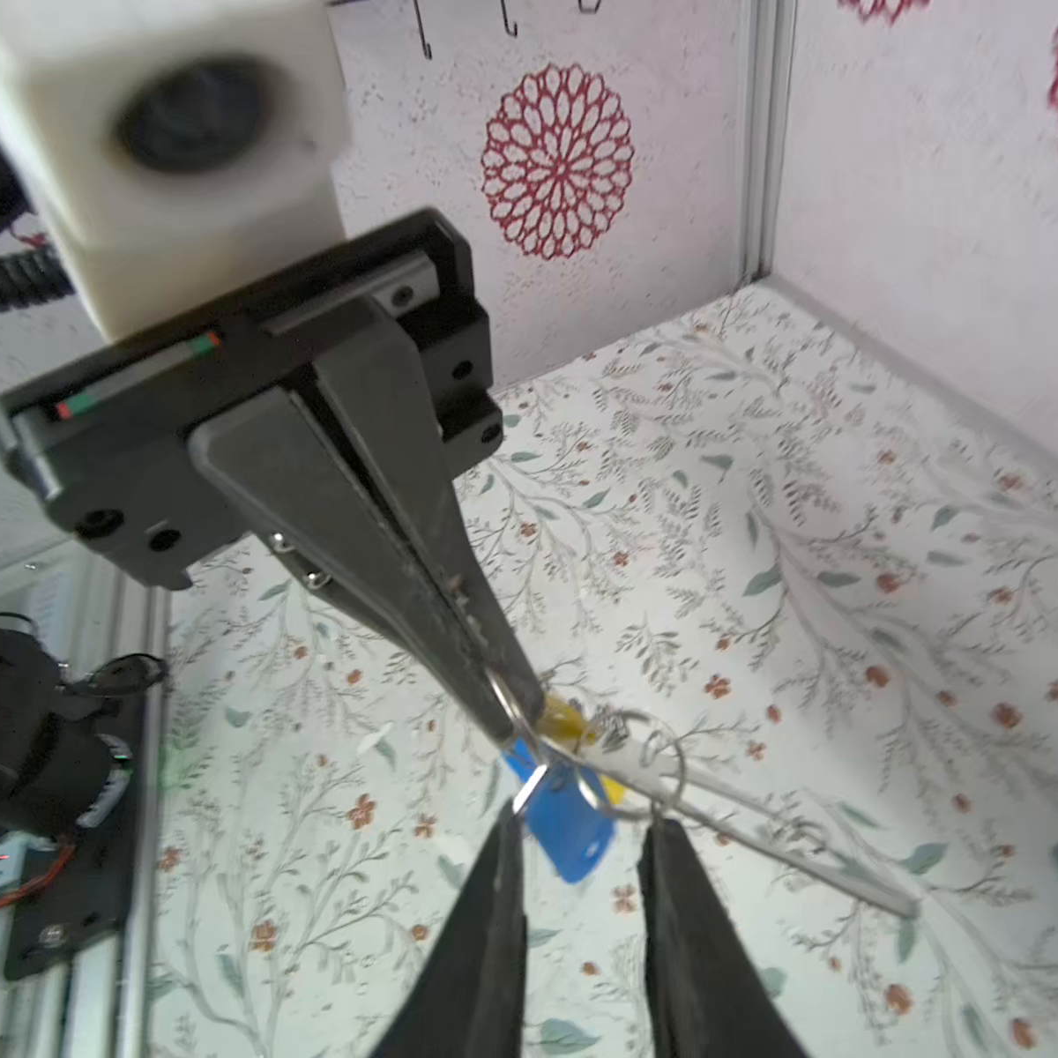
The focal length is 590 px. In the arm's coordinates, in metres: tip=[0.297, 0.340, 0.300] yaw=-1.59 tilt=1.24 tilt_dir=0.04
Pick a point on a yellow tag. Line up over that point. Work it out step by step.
Yellow tag: pixel (563, 718)
Spot straight below the gripper: (670, 1039)
Error right in the picture ~ -0.008 m
Error up in the picture ~ 0.030 m
Picture right, in the arm's axes = (cos(yaw), sin(yaw)) = (cos(-1.59), sin(-1.59)) = (-0.019, -1.000)
Picture up, in the arm's axes = (-sin(yaw), cos(yaw)) = (1.000, -0.019)
Move = error right * picture right + error up * picture up = -0.008 * (-0.019, -1.000) + 0.030 * (1.000, -0.019) = (0.030, 0.007) m
New position = tip + move = (0.297, 0.340) + (0.030, 0.007) = (0.327, 0.347) m
Distance to move = sqrt(0.030**2 + 0.007**2) = 0.031 m
Lined up already (within 0.02 m)? 0.031 >= 0.02, so no
